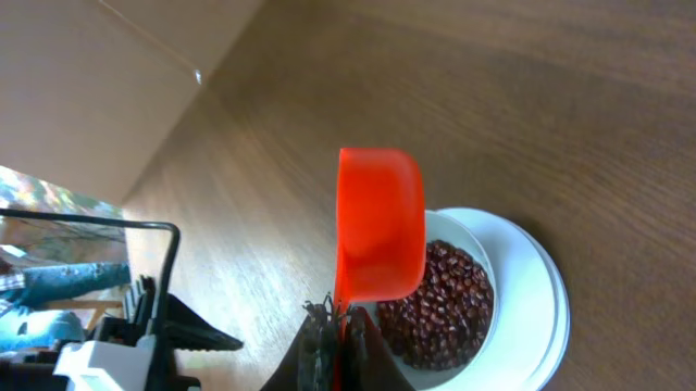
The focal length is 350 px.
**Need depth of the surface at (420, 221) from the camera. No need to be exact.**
10 centimeters

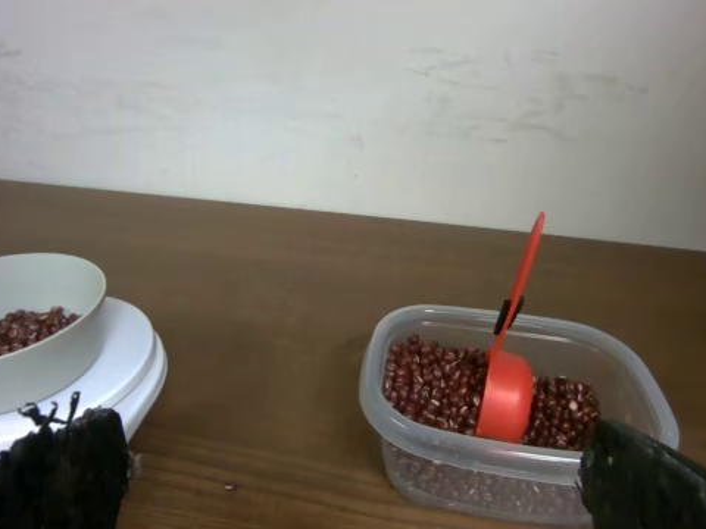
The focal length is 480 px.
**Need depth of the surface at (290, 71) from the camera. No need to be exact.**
57 centimeters

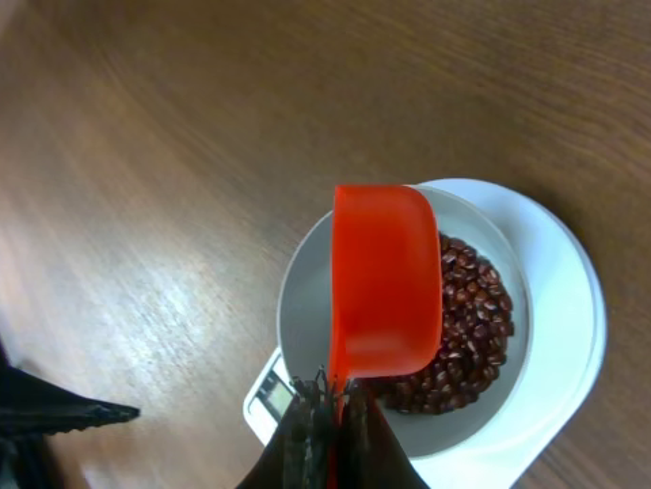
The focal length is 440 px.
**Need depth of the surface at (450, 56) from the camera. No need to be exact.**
30 centimeters

